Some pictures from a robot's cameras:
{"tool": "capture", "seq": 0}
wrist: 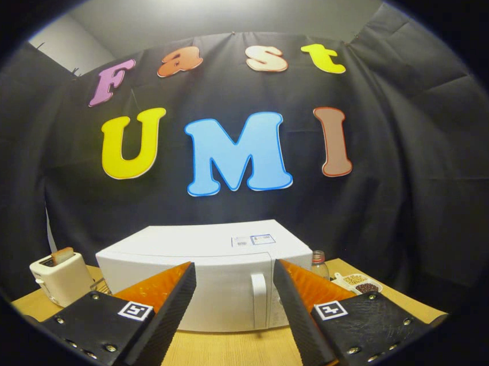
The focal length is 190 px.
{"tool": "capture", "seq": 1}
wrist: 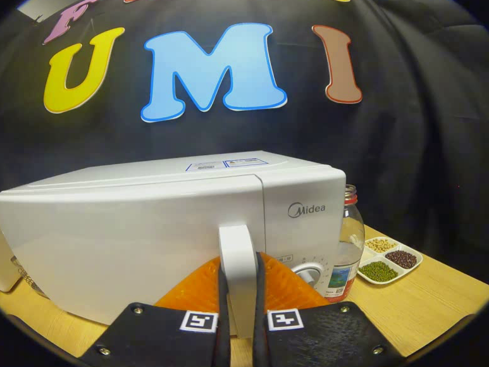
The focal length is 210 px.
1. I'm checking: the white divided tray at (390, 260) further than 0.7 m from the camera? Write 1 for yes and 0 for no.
0
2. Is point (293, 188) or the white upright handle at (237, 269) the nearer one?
the white upright handle at (237, 269)
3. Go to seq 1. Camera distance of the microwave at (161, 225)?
around 0.132 m
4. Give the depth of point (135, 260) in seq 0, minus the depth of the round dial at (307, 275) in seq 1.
0.098 m
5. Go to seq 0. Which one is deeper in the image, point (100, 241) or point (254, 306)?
point (100, 241)
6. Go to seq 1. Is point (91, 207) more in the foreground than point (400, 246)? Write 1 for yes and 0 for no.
1
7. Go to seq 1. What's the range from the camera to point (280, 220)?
around 0.145 m
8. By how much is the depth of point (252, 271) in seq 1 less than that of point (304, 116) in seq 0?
0.505 m
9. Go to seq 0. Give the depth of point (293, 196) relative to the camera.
around 0.603 m
